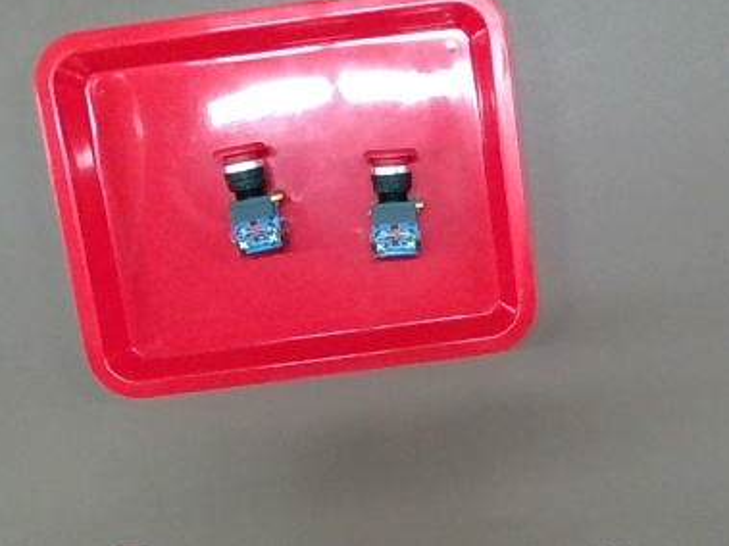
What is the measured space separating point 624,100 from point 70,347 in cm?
45.8

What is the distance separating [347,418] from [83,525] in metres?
0.23

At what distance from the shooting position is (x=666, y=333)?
561mm

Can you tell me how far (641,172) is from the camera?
1.794 ft

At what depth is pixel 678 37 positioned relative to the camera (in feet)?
1.75

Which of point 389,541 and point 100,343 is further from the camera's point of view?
point 389,541

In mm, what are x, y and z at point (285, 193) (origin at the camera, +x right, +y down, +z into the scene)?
(-57, -59, 562)

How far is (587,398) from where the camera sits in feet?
1.87

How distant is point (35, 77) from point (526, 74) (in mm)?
345

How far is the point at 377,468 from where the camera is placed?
23.08 inches

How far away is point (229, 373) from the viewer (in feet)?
1.81

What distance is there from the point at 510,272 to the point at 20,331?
0.38 m

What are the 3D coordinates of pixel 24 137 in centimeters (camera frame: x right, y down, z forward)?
(-24.9, -10.0, 56.8)

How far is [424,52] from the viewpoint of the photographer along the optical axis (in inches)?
21.38

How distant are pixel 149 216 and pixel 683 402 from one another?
0.44 m

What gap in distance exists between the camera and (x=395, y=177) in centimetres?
52.8

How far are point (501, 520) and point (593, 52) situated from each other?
368 mm

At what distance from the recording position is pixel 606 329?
563 millimetres

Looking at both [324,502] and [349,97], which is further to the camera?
[324,502]

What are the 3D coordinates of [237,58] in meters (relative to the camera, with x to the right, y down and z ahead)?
(-0.091, -0.156, 0.551)

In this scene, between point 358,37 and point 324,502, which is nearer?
point 358,37
